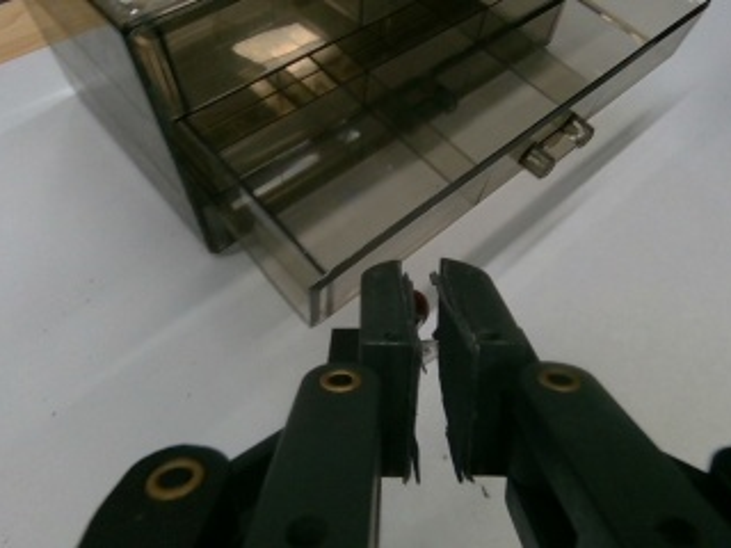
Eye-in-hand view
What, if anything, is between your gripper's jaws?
A small item with a dark red part

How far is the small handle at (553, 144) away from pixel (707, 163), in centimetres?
Roughly 12.5 cm.

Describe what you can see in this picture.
Your black gripper jaws are around a small reddish item on a white surface, in front of a smoky see-through drawer unit with its drawer pulled open.

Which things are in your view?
Clear smoky drawer unit, white surface, gripper jaws, small reddish item

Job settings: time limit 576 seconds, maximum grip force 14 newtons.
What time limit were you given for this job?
The time limit is 576 seconds.

